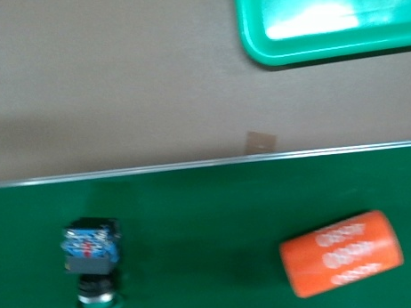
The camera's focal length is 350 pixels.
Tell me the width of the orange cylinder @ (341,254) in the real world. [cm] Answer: 4.6
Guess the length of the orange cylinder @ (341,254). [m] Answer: 0.085
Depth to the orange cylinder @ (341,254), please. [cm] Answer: 25.6
